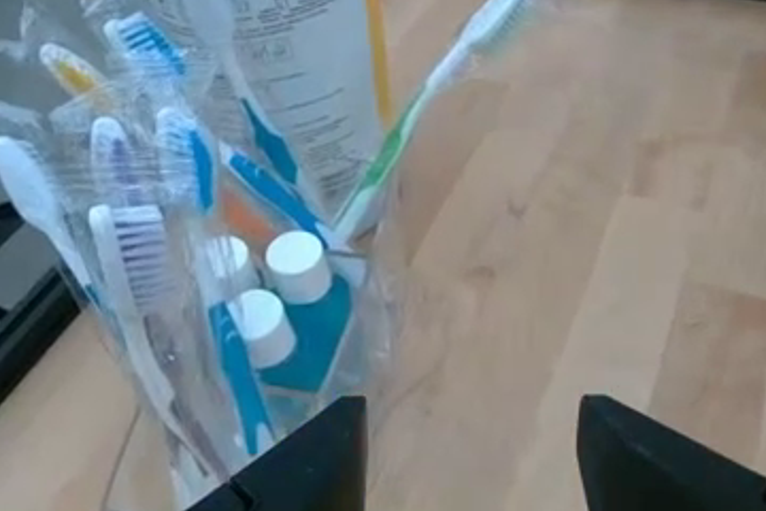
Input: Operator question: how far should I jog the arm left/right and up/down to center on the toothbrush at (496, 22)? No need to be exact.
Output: 3 cm right, 7 cm up
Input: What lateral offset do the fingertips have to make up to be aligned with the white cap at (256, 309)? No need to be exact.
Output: 6 cm left
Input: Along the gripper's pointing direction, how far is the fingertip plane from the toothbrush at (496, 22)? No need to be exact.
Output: ~21 cm
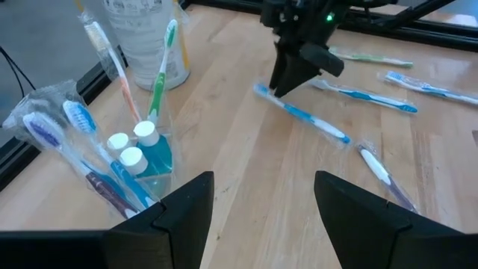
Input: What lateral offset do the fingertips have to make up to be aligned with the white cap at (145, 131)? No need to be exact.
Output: 11 cm left
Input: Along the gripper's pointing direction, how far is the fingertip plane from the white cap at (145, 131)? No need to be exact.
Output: ~15 cm
